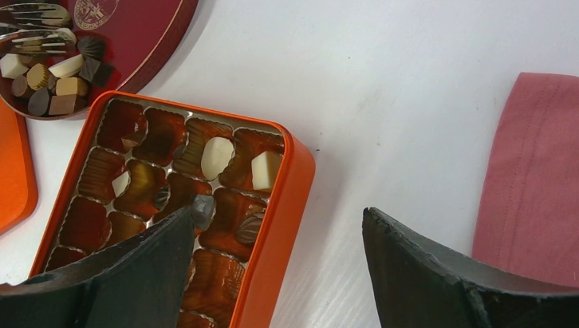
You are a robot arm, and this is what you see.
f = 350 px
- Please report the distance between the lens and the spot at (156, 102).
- 265mm
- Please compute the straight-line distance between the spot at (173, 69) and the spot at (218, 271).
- 202mm
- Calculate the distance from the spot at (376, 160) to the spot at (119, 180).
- 209mm
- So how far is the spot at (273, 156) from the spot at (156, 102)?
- 102mm
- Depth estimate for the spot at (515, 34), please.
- 240mm
